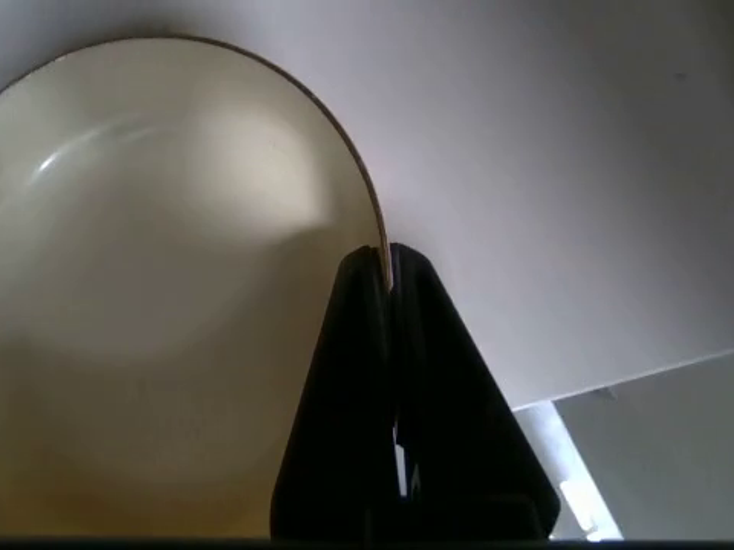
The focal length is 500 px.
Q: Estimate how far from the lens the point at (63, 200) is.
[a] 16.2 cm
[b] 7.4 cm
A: a
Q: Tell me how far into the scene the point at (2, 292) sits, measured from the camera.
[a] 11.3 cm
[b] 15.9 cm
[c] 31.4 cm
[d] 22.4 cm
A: b
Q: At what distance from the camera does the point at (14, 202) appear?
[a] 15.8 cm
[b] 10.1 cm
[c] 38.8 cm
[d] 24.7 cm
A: a
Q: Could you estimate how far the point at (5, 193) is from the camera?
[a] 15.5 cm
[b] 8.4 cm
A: a
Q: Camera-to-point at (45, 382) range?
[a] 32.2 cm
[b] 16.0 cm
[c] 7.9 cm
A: b
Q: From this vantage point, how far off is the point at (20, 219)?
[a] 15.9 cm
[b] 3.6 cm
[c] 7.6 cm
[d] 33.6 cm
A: a
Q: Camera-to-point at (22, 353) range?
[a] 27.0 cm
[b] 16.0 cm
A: b
